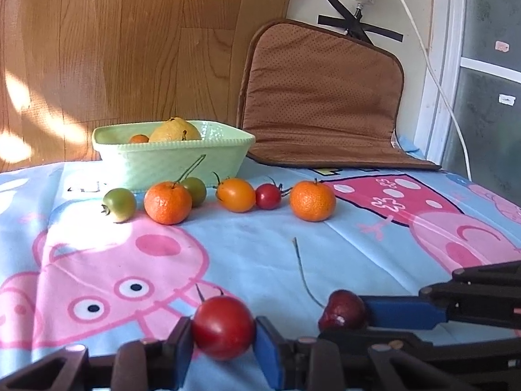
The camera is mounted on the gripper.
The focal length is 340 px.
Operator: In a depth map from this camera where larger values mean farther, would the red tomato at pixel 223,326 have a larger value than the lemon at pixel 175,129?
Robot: no
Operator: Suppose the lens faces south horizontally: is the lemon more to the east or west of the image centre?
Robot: east
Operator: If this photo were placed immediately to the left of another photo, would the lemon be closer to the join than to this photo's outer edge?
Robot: no
